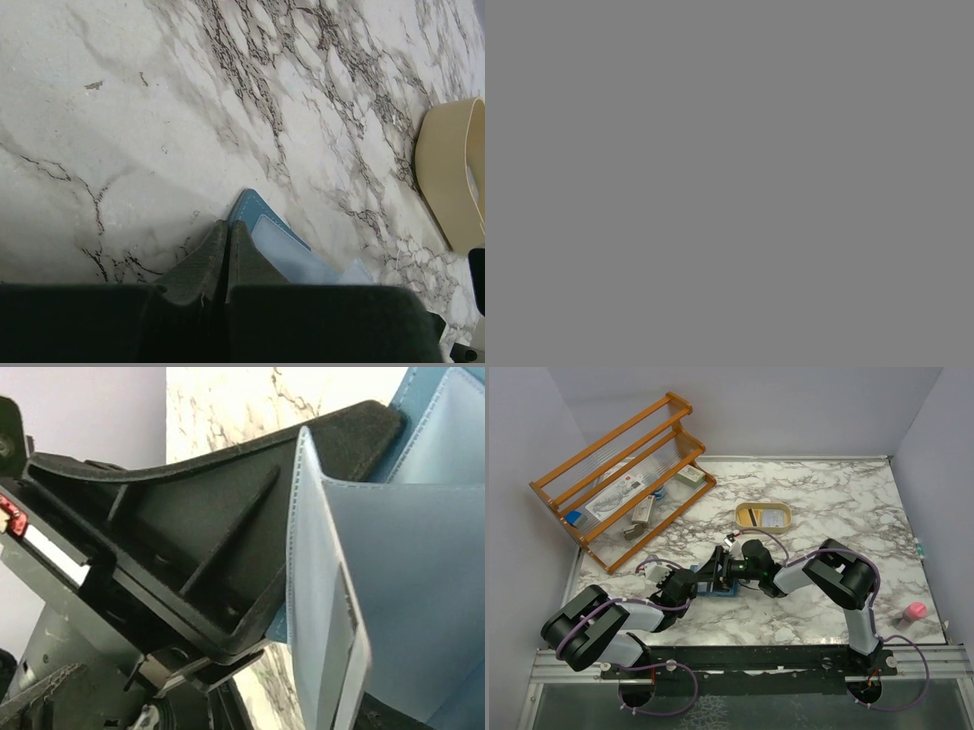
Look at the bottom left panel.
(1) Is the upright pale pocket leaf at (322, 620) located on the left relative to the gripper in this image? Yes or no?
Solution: no
